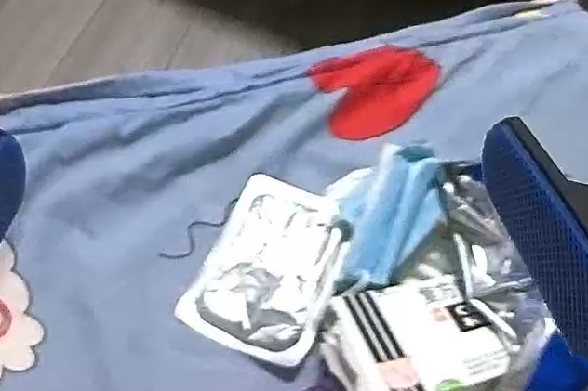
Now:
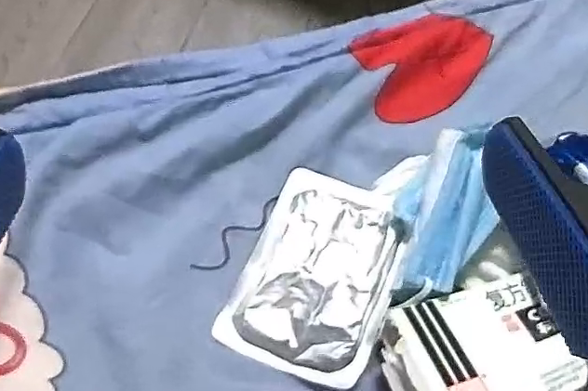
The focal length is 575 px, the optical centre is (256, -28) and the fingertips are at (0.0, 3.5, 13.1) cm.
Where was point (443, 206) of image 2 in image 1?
[381, 210]
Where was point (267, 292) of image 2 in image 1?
[225, 278]
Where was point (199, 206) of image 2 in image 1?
[169, 203]
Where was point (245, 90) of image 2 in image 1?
[213, 105]
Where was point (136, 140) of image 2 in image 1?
[117, 143]
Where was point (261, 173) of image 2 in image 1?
[225, 177]
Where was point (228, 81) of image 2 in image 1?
[199, 96]
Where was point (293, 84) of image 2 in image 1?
[256, 102]
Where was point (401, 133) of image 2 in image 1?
[352, 148]
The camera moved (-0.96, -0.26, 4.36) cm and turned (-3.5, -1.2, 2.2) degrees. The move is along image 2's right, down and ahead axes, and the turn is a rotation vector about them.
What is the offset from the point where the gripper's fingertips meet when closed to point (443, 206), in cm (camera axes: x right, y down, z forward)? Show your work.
Same point in image 1: (381, 210)
Lens distortion: too large to triangulate
Depth ≈ 22.3 cm
Right of the camera ≈ 8.0 cm
Down from the camera ≈ 10.1 cm
From the fingertips = (right, down, depth) − fingertips = (8.0, 10.1, 22.3) − (0.0, 3.5, 13.1) = (8.0, 6.6, 9.2) cm
If I closed now, would that point be between the fingertips? no
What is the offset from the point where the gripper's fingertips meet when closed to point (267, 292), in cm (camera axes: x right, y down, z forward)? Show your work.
Same point in image 1: (225, 278)
Lens distortion: large, but it has little effect on this depth
Without the rotation = (225, 278) rotated by (3.5, 1.2, -2.2) degrees = (249, 235)
Parallax in y = 235 − 292 = -57 px
Pixels from centre = 235 − (-28) = 263 px
Depth = (focal length × move down − pixels from centre × move ahead) / parallax = (575 × (-0.26) − 263 × 4.36) / (-57) = (-149.5 − 1146.68) / (-57) = -1296.18 / (-57) = 22.7 cm
Right of the camera ≈ 0.5 cm
Down from the camera ≈ 14.2 cm
From the fingertips = (right, down, depth) − fingertips = (0.5, 14.2, 22.7) − (0.0, 3.5, 13.1) = (0.5, 10.7, 9.6) cm
If I closed now, would that point be between the fingertips? no
